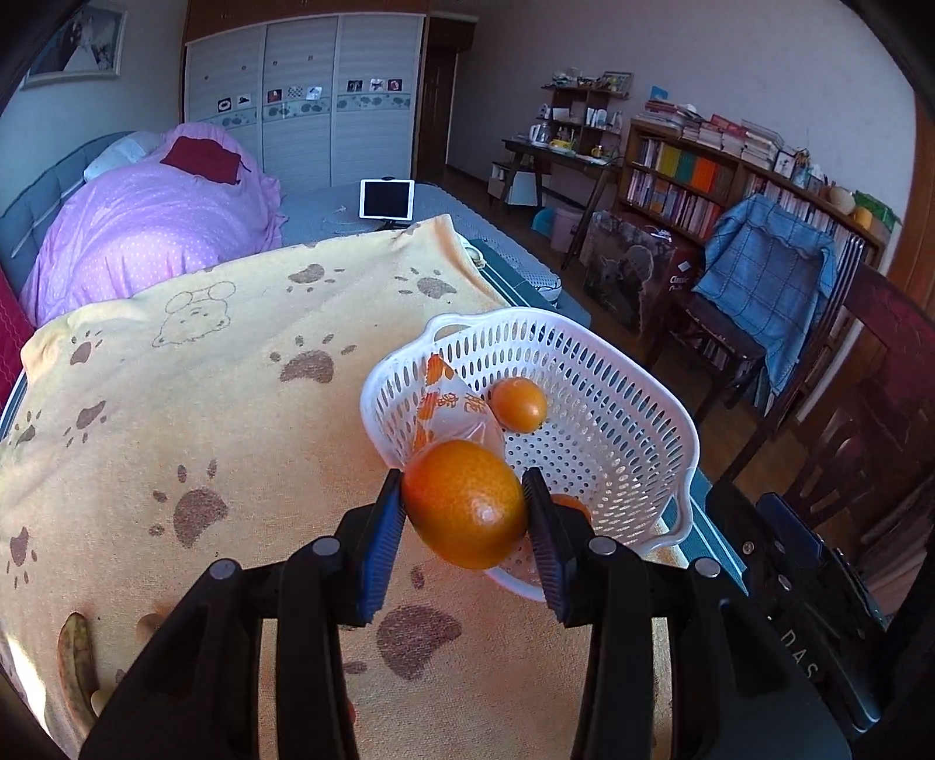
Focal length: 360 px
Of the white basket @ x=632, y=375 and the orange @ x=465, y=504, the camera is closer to the orange.
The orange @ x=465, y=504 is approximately 3.4 cm in width.
